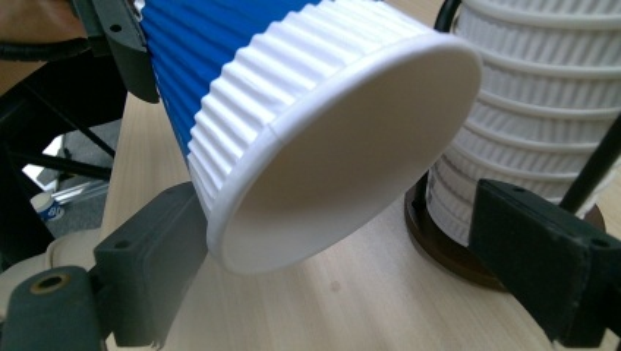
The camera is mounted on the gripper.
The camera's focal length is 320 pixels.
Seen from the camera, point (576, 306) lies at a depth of 2.3 inches.
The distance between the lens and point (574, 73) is 3.8 inches.
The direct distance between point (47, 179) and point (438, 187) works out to 64.8 inches.
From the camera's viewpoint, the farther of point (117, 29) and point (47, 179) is point (47, 179).
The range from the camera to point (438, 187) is 6.8 inches.
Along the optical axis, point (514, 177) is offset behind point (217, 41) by 2.4 inches.
